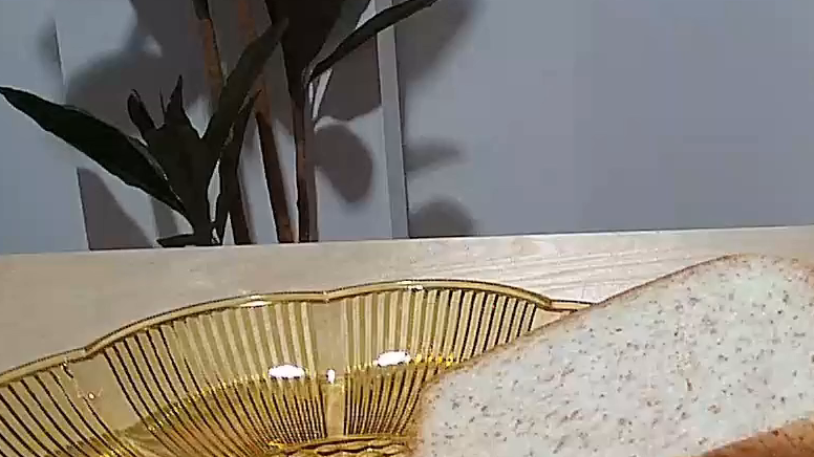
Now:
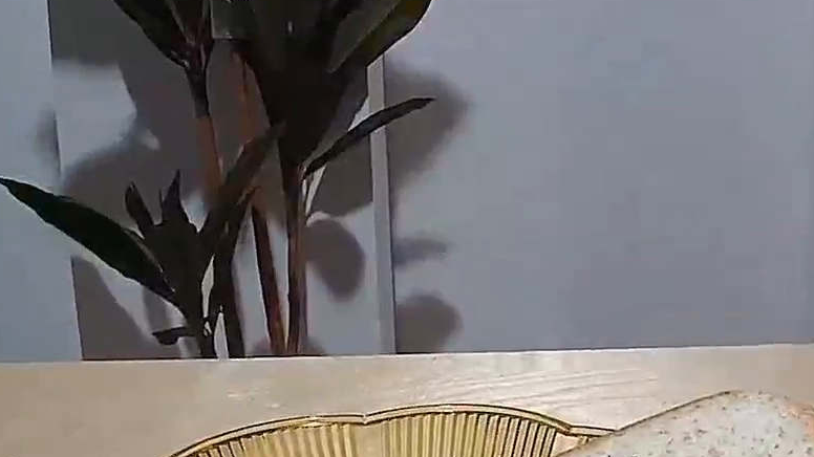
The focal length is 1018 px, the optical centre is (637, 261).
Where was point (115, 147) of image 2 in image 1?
[117, 53]
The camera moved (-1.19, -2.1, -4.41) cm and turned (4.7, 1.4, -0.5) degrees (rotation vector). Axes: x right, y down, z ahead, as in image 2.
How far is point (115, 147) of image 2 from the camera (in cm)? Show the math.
Match in image 1: (117, 53)
Lens distortion: too large to triangulate
Estimated depth ≈ 154.3 cm
